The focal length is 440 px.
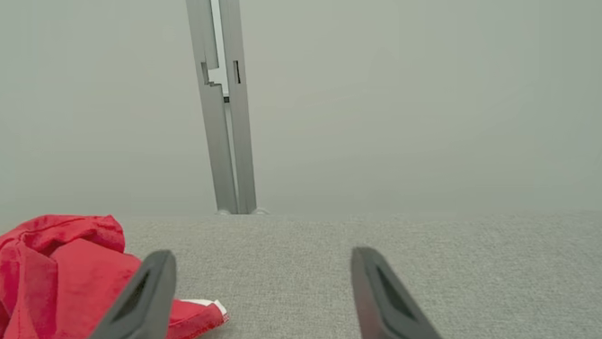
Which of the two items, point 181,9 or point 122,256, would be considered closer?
point 122,256

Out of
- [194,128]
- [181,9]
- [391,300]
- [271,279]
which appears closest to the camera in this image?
[391,300]

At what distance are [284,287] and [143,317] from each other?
0.27 metres

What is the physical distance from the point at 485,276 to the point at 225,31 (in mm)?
529

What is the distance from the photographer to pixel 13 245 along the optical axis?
24.0 centimetres

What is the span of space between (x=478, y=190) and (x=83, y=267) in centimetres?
66.1

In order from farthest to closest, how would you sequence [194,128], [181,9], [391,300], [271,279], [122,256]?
1. [194,128]
2. [181,9]
3. [271,279]
4. [122,256]
5. [391,300]

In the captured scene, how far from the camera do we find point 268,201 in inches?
31.37

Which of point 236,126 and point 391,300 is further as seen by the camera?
point 236,126

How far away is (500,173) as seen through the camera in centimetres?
75.6

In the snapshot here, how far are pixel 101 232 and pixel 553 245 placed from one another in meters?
0.38

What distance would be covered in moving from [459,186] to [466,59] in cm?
19.8

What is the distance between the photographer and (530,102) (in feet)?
2.36

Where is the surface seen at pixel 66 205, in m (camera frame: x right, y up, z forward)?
(-0.454, -0.067, 0.819)

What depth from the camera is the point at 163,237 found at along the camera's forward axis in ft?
1.44

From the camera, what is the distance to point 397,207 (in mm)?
785

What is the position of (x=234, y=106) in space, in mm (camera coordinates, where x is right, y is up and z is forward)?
(-109, 103, 747)

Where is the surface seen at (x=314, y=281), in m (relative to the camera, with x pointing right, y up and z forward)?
(0.012, -0.089, 0.352)

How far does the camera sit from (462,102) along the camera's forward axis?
2.373 feet

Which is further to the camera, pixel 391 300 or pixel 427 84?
pixel 427 84

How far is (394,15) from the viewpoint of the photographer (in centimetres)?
68.9

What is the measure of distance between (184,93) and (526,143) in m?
0.54

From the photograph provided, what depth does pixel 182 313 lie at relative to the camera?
0.901 feet
